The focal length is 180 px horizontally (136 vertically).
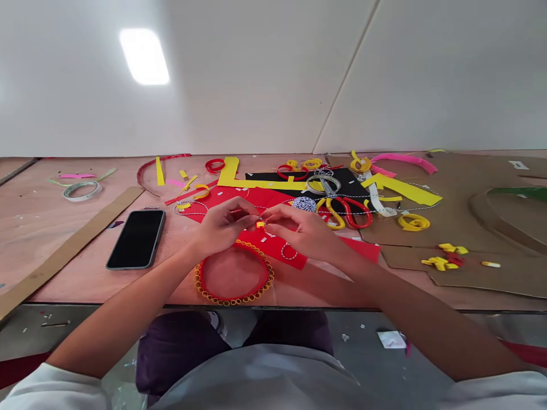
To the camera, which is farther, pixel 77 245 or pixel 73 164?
pixel 73 164

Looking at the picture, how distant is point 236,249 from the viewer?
1.154ft

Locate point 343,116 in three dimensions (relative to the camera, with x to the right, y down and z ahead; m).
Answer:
(0.189, -0.332, 0.571)

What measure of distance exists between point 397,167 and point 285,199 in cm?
40.9

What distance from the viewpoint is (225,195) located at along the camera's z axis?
1.504ft

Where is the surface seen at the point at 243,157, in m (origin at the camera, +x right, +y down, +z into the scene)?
(-0.103, -0.213, 0.604)

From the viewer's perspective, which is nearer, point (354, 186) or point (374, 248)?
point (374, 248)

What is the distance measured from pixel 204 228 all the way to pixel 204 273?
0.14 meters

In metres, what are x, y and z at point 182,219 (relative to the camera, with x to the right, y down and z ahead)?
(-0.209, 0.045, 0.382)

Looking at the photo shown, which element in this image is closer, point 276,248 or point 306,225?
point 306,225

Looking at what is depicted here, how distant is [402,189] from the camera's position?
0.56m

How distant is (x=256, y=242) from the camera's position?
0.37 metres

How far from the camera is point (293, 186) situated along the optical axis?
0.52 m

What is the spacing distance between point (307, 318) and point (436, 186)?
56.7 cm

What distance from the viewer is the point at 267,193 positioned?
0.49m

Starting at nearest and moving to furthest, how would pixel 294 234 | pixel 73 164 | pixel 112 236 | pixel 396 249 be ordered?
pixel 294 234
pixel 112 236
pixel 396 249
pixel 73 164

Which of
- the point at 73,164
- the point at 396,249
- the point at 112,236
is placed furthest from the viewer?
the point at 73,164

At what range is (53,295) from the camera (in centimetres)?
22.7

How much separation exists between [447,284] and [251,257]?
0.33m

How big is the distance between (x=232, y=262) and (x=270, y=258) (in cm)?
7.3

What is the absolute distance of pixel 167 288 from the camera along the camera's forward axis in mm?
228

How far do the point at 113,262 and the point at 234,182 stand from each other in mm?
366

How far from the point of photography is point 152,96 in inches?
15.65
